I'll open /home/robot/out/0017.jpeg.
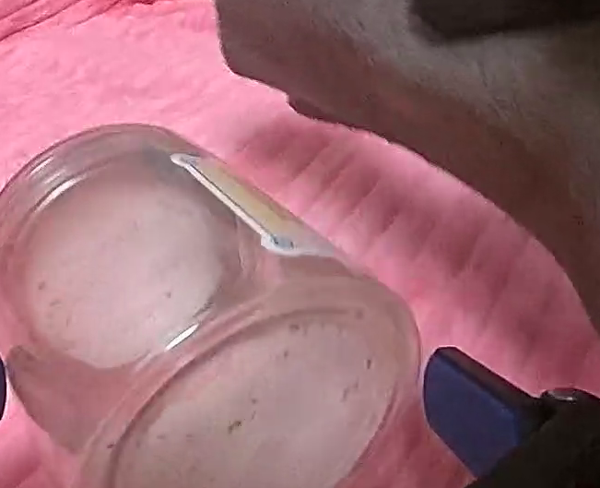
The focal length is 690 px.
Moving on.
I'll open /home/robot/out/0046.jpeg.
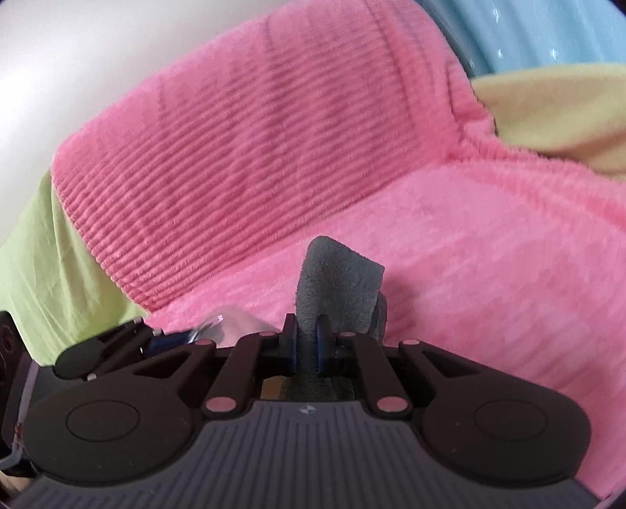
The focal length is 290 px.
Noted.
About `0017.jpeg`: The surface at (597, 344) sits 21.3 centimeters from the camera.
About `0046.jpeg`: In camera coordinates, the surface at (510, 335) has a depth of 16.0 centimeters.
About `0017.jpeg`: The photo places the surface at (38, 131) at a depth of 37.0 centimeters.
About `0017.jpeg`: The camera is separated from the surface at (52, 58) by 45.8 centimeters.
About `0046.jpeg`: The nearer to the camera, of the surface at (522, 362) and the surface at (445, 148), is the surface at (522, 362).
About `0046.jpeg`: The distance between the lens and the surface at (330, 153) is 49.4 centimeters.
